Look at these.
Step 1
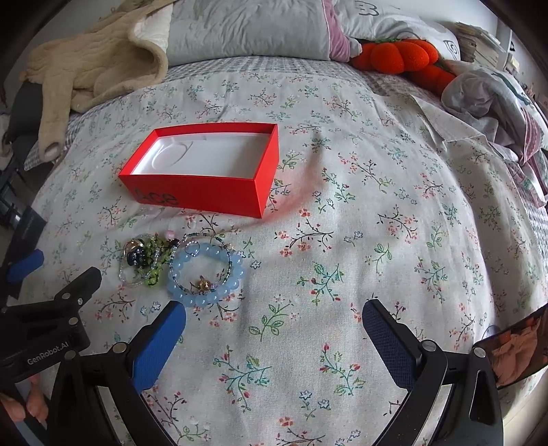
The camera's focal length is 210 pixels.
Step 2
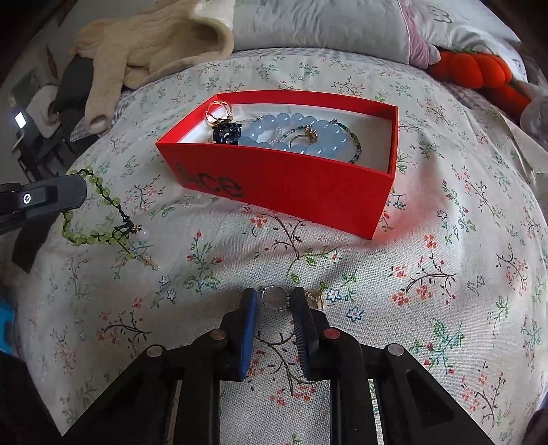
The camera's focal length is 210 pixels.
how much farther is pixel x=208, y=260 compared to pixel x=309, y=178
about 0.029 metres
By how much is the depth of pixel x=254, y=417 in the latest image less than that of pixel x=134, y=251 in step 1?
0.108 metres
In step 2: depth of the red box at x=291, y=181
about 0.119 metres
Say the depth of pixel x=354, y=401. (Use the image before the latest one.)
about 0.129 metres
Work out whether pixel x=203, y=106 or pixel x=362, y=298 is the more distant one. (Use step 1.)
pixel x=203, y=106
